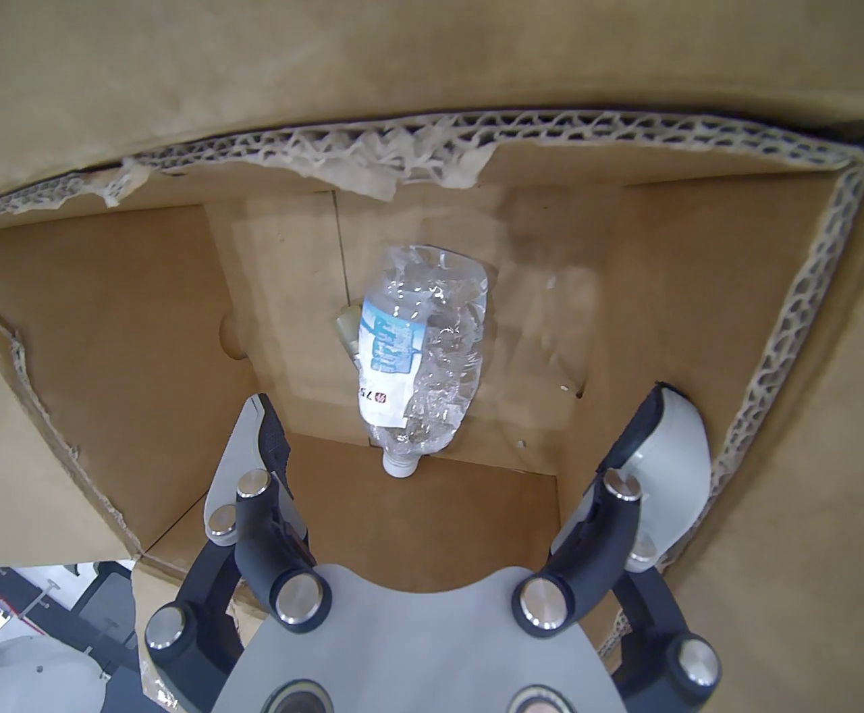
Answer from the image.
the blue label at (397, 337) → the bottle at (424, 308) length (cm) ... 2.5
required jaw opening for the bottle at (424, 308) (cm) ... 8.3
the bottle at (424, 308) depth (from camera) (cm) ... 20.0
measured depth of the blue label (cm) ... 20.3
